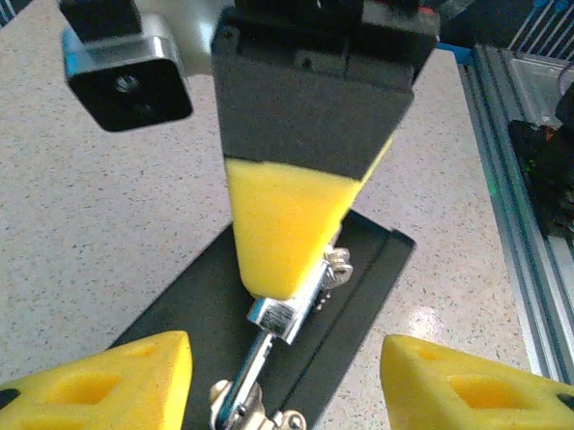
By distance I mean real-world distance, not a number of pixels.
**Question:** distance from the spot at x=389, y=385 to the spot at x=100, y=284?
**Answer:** Roughly 32.2 centimeters in a straight line.

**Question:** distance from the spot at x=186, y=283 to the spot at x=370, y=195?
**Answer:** Roughly 32.0 centimeters in a straight line.

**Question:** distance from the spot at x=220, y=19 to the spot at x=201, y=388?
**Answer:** Roughly 13.2 centimeters in a straight line.

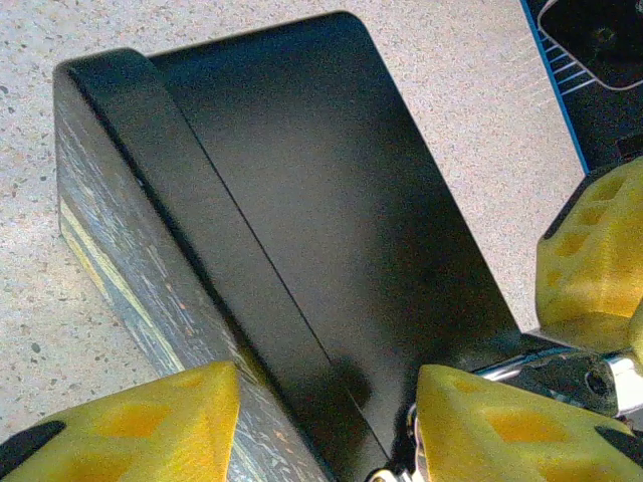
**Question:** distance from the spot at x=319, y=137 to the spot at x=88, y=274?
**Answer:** Roughly 17.5 centimeters in a straight line.

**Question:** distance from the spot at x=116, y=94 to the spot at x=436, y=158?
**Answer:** Roughly 37.4 centimeters in a straight line.

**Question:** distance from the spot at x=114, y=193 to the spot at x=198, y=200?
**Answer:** Roughly 3.0 centimeters in a straight line.

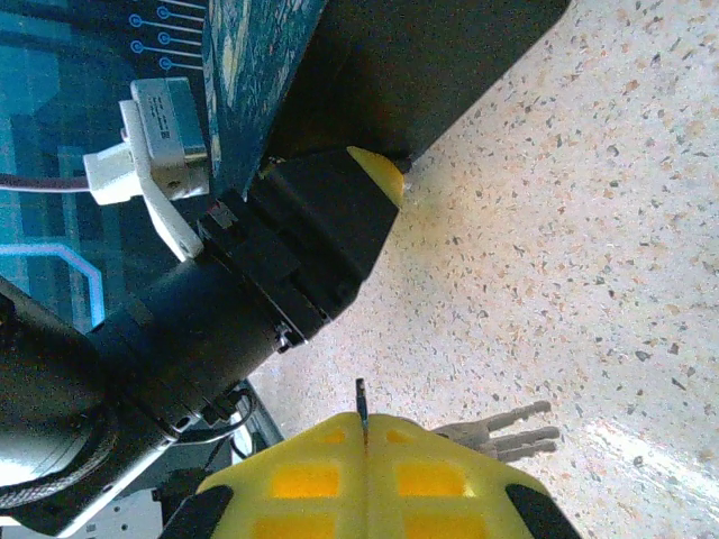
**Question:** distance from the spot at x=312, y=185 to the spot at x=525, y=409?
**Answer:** Roughly 12.4 centimeters in a straight line.

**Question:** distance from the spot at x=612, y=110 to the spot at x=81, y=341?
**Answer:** Roughly 18.3 centimeters in a straight line.

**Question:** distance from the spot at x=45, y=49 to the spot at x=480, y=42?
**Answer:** Roughly 71.6 centimeters in a straight line.

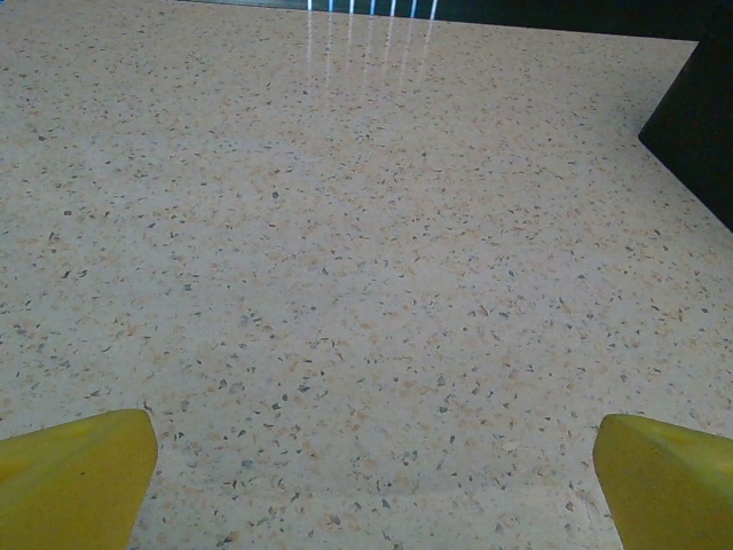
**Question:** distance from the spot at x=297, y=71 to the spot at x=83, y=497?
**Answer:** Roughly 30.7 centimeters in a straight line.

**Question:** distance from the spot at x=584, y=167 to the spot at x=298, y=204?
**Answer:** Roughly 18.2 centimeters in a straight line.

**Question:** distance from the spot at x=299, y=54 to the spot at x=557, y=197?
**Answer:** Roughly 21.8 centimeters in a straight line.

